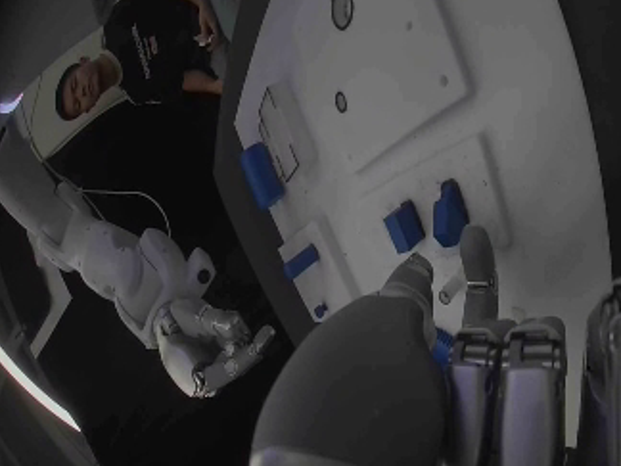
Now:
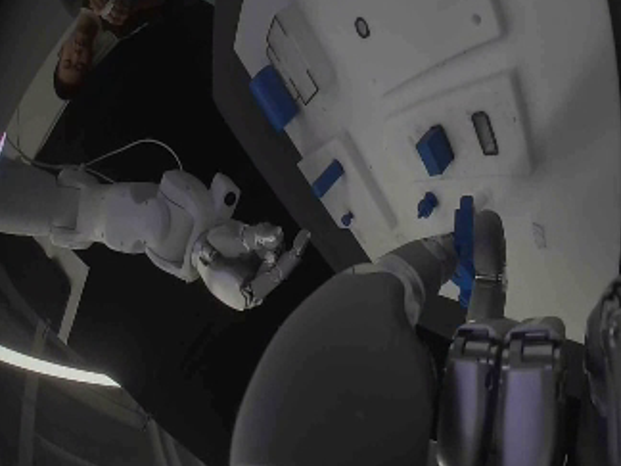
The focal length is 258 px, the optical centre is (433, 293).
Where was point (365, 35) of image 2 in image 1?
[343, 110]
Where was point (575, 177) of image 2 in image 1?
[553, 242]
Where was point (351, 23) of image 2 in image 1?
[332, 99]
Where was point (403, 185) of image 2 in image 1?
[375, 271]
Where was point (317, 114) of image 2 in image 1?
[299, 196]
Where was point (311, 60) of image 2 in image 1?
[295, 135]
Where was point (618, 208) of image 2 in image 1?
[602, 269]
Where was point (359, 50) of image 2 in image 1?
[338, 126]
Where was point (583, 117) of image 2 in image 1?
[556, 172]
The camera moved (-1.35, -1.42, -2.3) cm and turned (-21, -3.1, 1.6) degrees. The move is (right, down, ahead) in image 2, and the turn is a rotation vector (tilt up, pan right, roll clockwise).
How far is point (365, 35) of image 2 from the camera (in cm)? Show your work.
In image 1: (343, 110)
Lens distortion: too large to triangulate
Depth ≈ 13.6 cm
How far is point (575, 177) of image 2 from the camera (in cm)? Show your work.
In image 1: (553, 242)
Lens distortion: too large to triangulate
Depth ≈ 13.4 cm
